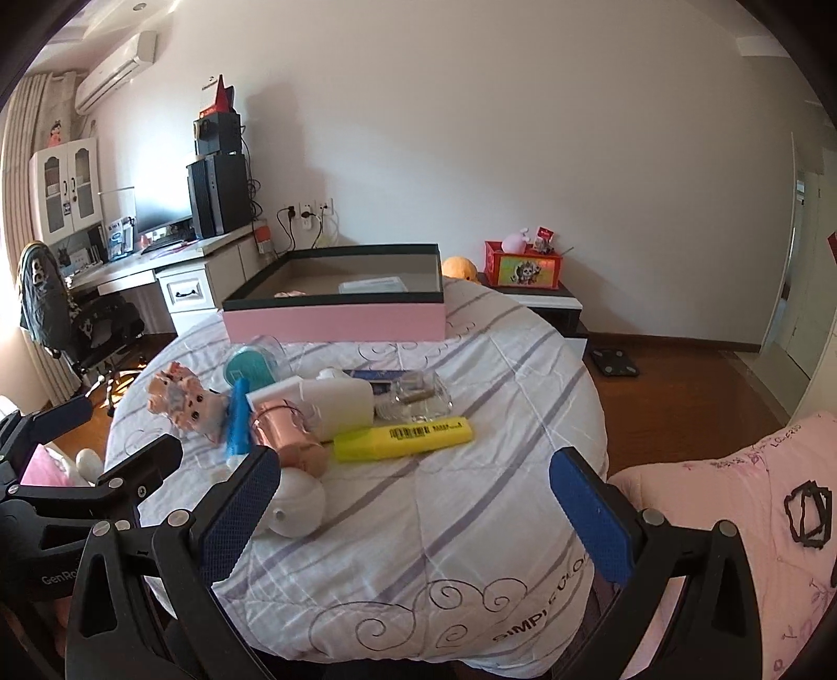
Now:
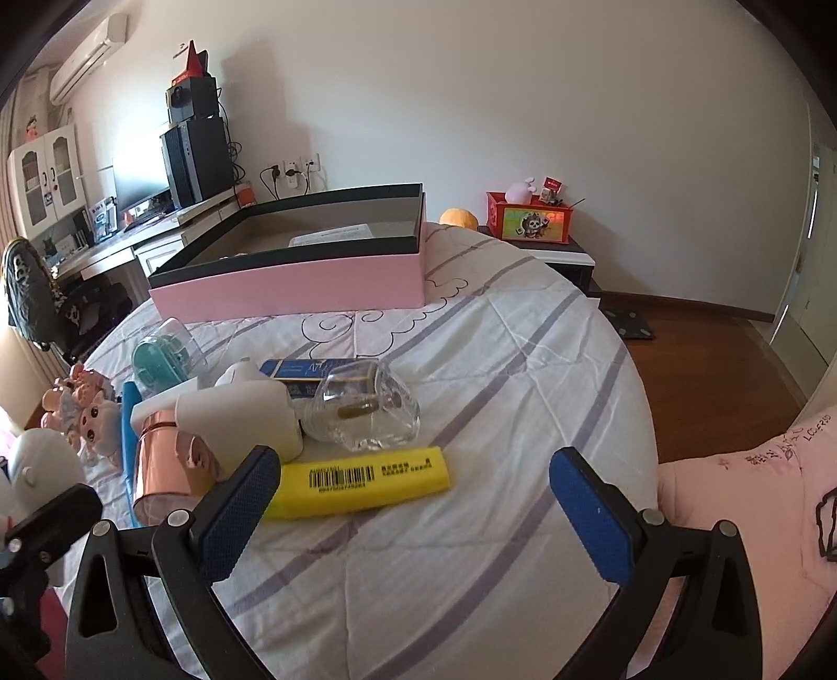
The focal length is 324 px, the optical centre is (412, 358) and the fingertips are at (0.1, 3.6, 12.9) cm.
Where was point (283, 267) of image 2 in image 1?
[338, 307]
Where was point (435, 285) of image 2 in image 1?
[451, 325]
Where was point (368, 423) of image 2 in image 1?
[420, 406]
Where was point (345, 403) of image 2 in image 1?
[411, 393]
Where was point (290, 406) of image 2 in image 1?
[375, 393]
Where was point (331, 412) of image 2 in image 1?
[399, 400]
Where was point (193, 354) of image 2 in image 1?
[281, 363]
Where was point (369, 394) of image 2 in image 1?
[425, 388]
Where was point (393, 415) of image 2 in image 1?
[440, 398]
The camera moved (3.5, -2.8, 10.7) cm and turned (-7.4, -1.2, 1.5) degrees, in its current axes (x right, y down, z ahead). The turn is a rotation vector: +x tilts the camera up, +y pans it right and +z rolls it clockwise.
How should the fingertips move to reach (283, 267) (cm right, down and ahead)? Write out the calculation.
Same point in image 1: (338, 307)
Lens distortion: too large to triangulate
Depth by eye ≈ 23.4 cm
Right of the camera ≈ -10.2 cm
Down from the camera ≈ -7.2 cm
From the fingertips = (right, down, depth) − fingertips = (-10.2, -7.2, 23.4) − (0.1, 3.6, 12.9) = (-10.3, -10.8, 10.5) cm
Between the fingers? no
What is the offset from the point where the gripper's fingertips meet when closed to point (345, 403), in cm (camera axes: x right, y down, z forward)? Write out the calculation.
Same point in image 1: (411, 393)
Lens distortion: small
Corrected for the turn = (411, 393) rotated by (7.4, 1.2, -1.5) degrees = (418, 351)
Shift in x = 418 − 345 = 73 px
Pixels from centre = 418 − 412 = 6 px
Depth = (focal length × move right − pixels from centre × move ahead) ÷ shift = (324 × 3.5 − 6 × 10.7) ÷ 73 = (1134 − 64.2) ÷ 73 = 1069.8 ÷ 73 = 14.7 cm
Right of the camera = (x − centre x) × depth ÷ focal length = (345 − 412) × 14.7 ÷ 324 = -3.0 cm
Down from the camera = (y − centre y) × depth ÷ focal length = (403 − 358) × 14.7 ÷ 324 = 2.0 cm
From the fingertips = (right, down, depth) − fingertips = (-3.0, 2.0, 14.7) − (0.1, 3.6, 12.9) = (-3.1, -1.6, 1.8) cm
Between the fingers? no
